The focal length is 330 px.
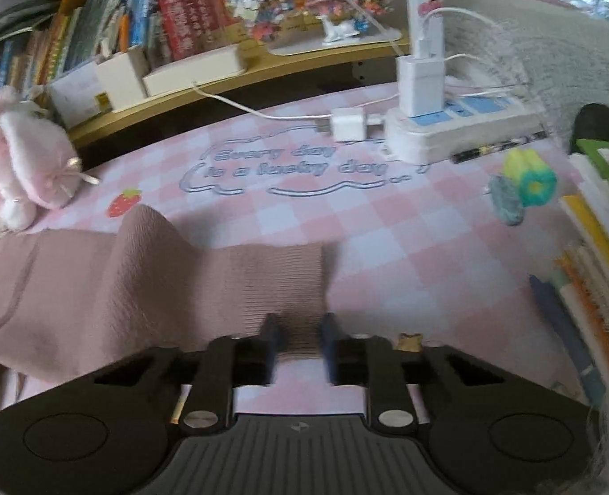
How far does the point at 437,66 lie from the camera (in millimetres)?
211

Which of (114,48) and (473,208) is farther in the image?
(114,48)

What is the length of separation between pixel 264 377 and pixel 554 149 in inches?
12.72

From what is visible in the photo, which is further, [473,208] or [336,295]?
[473,208]

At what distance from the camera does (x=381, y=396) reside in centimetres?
6.4

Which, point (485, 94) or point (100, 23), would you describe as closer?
point (485, 94)

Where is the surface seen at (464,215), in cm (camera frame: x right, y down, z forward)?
(10.9, -2.2, 20.6)

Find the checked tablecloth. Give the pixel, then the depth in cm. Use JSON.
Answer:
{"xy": [398, 232], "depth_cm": 20.5}

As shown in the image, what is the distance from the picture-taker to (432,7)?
0.297m

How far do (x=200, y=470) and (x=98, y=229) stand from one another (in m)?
0.279

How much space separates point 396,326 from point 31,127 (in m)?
0.391

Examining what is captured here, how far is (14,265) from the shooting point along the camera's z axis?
24.2 centimetres

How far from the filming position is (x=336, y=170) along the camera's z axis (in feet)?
0.838

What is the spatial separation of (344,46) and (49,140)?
1.216 feet

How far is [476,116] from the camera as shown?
235mm

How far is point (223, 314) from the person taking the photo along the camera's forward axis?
0.165 metres

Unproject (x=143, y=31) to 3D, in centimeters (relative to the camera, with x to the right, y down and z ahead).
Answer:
(-20.2, -27.3, 31.9)

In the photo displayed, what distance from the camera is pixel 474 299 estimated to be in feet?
0.538
